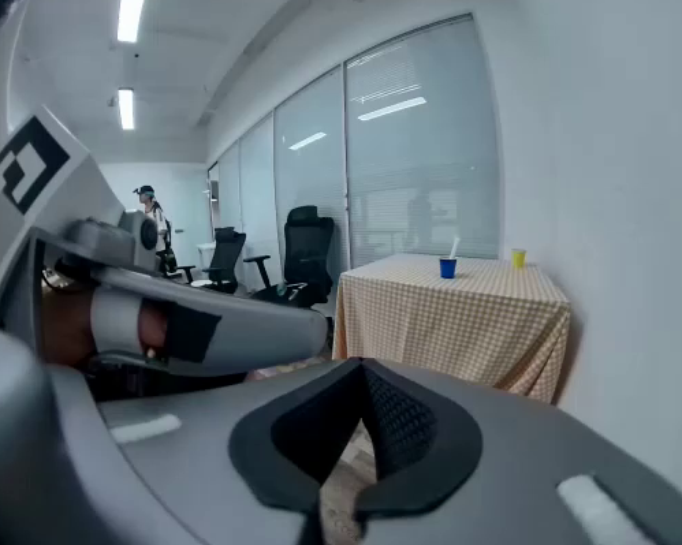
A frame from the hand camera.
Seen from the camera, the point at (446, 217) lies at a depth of 43.2 inches.
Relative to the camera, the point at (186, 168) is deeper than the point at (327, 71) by 89.9 inches.
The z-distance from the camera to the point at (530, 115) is 24.1 inches.
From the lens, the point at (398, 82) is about 41.6 inches away.
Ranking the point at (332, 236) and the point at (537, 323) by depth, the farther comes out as the point at (332, 236).
